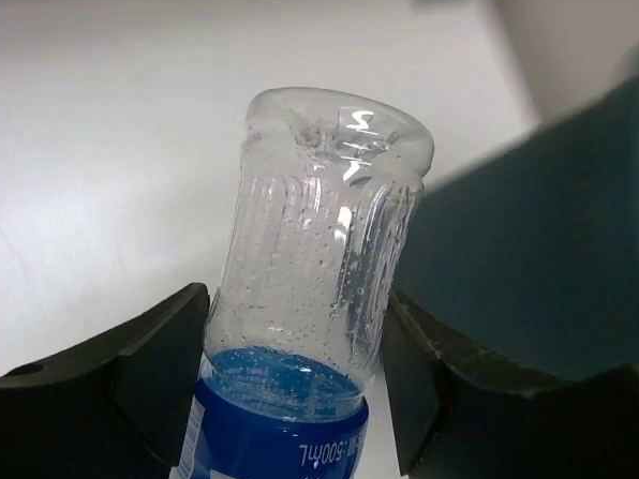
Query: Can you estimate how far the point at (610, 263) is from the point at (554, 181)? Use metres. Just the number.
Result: 0.042
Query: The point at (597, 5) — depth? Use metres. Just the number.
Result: 0.482
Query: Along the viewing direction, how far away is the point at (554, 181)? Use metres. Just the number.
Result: 0.174
